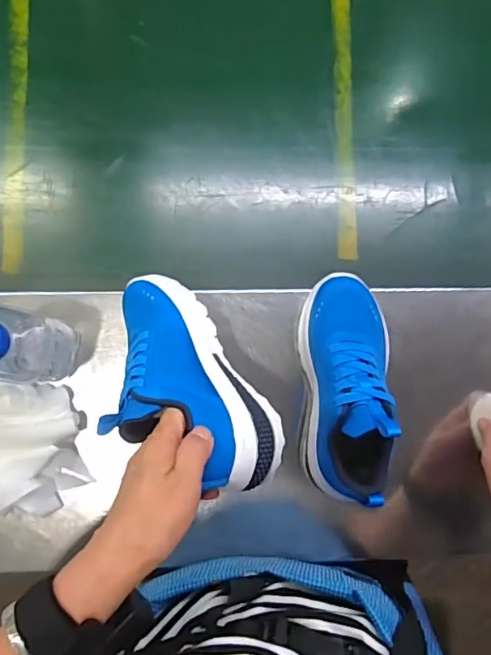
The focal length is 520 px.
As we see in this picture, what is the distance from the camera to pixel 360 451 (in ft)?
1.455

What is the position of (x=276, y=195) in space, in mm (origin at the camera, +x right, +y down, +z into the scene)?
(33, -140, 554)

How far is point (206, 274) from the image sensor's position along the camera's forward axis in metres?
0.541

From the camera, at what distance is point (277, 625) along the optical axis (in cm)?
34.7

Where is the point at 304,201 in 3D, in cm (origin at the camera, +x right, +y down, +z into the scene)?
(6.3, -13.4, 55.7)

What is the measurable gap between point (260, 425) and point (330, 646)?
152 mm

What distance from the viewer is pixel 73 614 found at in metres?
0.273

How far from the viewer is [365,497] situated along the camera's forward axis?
41.2 centimetres

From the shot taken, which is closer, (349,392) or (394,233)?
(349,392)

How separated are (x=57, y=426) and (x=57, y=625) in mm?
212

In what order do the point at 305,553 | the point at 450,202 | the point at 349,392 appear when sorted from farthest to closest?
the point at 450,202, the point at 305,553, the point at 349,392

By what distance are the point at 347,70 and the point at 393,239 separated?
192mm

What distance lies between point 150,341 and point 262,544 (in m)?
0.252

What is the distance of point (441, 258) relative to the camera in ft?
1.905

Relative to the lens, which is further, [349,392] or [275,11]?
[275,11]

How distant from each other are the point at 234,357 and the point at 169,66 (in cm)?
32.3

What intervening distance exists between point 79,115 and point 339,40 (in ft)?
0.965

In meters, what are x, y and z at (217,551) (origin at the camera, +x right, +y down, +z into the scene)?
(-0.028, 0.222, 0.506)

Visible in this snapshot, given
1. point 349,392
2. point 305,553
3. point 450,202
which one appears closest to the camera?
point 349,392

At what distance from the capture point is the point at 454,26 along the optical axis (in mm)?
588

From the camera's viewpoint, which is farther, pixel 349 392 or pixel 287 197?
pixel 287 197

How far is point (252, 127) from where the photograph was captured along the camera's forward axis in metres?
0.564

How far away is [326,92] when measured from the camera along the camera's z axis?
57.1 cm
